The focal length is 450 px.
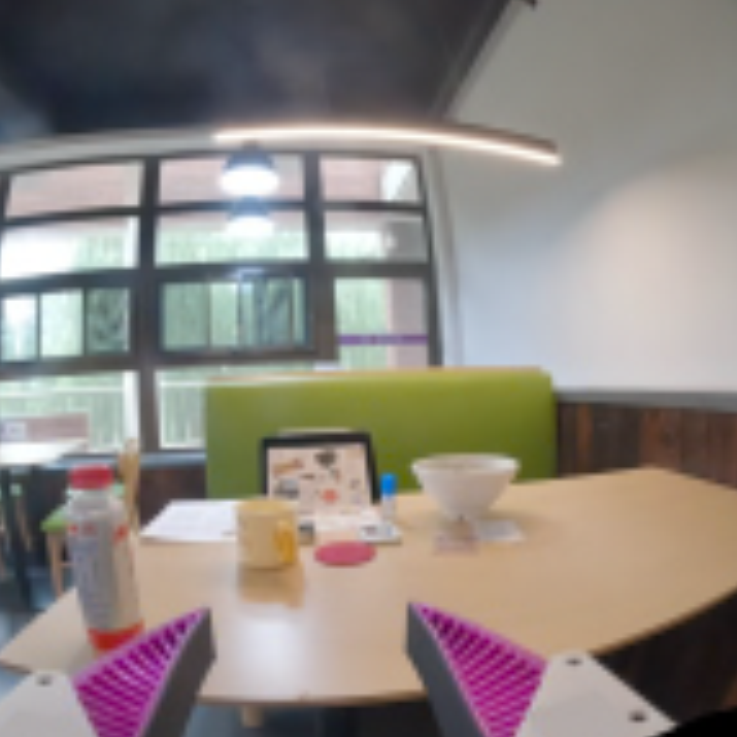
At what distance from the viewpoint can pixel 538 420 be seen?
1.61 meters

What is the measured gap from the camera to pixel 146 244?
10.048 ft

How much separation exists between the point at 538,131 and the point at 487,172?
0.71 m

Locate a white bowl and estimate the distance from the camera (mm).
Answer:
(466, 487), 711 mm

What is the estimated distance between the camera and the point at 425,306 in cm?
368.6

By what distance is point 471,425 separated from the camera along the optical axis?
1566 mm

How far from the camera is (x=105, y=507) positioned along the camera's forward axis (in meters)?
0.32

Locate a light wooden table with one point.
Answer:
(502,564)

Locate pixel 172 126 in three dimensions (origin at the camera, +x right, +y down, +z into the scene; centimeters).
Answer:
(-146.0, -202.1, 298.4)

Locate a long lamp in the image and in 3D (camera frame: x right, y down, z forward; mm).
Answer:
(383,136), at (73, -764, 1336)

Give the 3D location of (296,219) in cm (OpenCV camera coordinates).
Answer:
(-54.4, -121.9, 346.7)

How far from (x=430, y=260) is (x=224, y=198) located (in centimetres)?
173.6

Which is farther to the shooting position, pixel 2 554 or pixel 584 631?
pixel 2 554

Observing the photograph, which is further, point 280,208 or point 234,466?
point 280,208

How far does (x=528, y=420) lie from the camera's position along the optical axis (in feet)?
5.26

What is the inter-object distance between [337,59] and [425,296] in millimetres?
2014

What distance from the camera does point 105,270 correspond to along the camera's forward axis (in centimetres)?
294.4

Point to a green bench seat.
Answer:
(383, 409)

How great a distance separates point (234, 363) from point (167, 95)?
7.038 feet

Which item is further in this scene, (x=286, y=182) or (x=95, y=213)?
(x=286, y=182)

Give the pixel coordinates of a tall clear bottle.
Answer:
[100,548]

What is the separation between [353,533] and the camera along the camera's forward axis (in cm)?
70.4
